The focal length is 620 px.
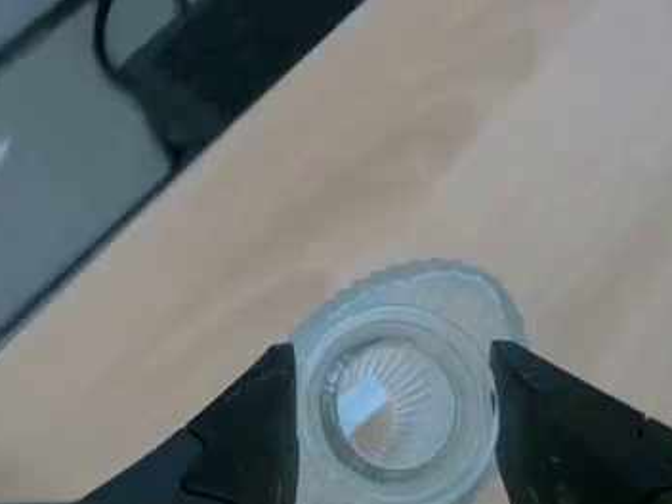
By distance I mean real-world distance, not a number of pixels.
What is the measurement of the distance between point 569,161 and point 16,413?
223 mm

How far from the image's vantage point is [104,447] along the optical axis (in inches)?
8.03

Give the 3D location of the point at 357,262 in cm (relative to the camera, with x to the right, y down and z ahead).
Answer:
(0.8, 0.4, 22.7)

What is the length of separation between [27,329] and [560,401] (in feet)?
0.65

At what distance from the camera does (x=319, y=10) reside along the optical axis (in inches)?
34.02

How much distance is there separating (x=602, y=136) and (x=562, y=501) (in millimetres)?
202

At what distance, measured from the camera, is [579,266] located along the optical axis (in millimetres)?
225

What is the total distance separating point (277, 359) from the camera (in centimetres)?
9.9

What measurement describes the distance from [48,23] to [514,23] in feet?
5.56

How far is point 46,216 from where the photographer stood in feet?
4.63

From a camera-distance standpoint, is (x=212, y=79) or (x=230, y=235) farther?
(x=212, y=79)

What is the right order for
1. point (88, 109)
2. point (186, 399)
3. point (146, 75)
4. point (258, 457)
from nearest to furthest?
point (258, 457) < point (186, 399) < point (146, 75) < point (88, 109)

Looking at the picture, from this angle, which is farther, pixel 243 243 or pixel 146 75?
pixel 146 75

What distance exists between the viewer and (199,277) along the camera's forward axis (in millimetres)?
225

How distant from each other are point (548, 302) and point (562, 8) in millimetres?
137

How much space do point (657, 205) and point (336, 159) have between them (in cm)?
12.3

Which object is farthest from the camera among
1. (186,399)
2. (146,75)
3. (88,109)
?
(88,109)

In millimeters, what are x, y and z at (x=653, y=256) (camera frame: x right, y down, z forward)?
(116, 2, 227)

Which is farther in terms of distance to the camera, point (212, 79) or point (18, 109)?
point (18, 109)

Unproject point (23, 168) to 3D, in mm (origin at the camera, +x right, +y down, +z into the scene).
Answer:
(-748, -199, 1466)

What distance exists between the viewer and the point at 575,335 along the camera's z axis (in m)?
0.21

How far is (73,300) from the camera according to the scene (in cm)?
22.2

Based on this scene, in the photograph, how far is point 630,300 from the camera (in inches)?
8.67
